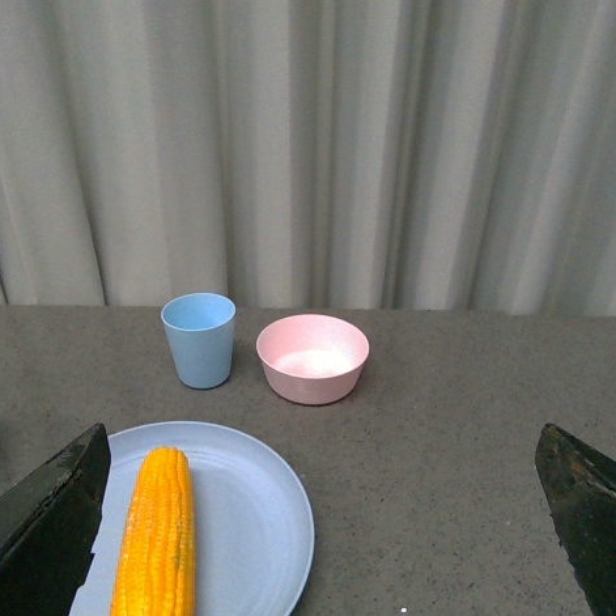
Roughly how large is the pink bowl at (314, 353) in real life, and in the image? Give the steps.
Physical size ≈ 11.4 cm
Edge pixels: (260, 359), (365, 359)
Apparent size = 365 - 260 = 105 px
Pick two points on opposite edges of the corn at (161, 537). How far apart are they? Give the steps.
Physical size ≈ 4.8 cm
Edge pixels: (123, 536), (194, 539)
Apparent size = sqrt((194 - 123)^2 + (539 - 536)^2) = 71 px
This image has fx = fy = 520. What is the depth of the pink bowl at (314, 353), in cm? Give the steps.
Depth = focal length * physical size / apparent size = 520 * 11.4 / 105 = 56.5 cm
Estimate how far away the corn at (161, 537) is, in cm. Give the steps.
Depth = focal length * physical size / apparent size = 520 * 4.8 / 71 = 35.2 cm
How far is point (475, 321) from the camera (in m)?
0.685
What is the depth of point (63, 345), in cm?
64.2
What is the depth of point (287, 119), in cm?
59.4
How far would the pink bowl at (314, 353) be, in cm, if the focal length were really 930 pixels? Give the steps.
Depth = focal length * physical size / apparent size = 930 * 11.4 / 105 = 101.0 cm
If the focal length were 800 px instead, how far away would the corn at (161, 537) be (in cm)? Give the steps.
Depth = focal length * physical size / apparent size = 800 * 4.8 / 71 = 54.1 cm
